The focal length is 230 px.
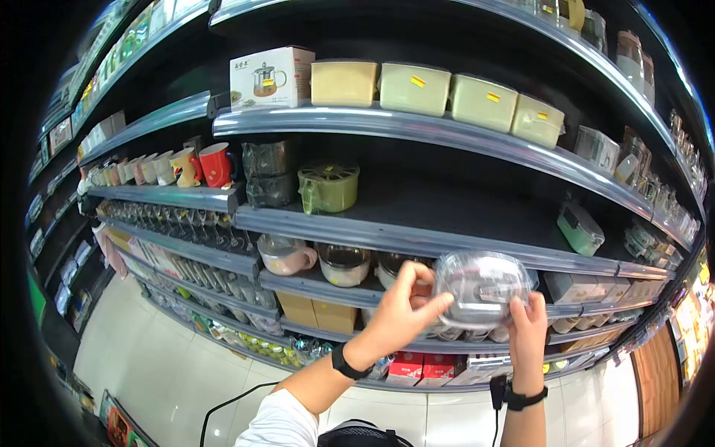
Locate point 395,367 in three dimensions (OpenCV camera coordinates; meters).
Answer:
(0.103, 0.728, 1.080)

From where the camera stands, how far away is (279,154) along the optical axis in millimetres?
472

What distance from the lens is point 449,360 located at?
1.084m

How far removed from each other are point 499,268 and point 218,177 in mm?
653

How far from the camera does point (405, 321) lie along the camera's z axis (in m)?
0.278

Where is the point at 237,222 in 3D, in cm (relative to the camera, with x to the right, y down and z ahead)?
(-35.5, -2.7, 50.9)

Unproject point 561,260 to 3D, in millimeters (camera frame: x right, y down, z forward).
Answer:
(511, 77, 475)

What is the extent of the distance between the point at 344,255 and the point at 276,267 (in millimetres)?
204

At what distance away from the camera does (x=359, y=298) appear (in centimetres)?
62.8

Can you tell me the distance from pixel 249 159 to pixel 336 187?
0.203 m

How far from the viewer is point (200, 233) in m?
0.681

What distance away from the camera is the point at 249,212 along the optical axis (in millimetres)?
502

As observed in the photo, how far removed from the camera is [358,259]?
0.654m

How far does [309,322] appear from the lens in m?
0.812

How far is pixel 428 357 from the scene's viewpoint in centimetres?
110.9

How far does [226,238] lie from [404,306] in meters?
0.711

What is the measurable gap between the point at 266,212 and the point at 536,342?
1.967ft

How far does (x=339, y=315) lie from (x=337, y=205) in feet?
1.402
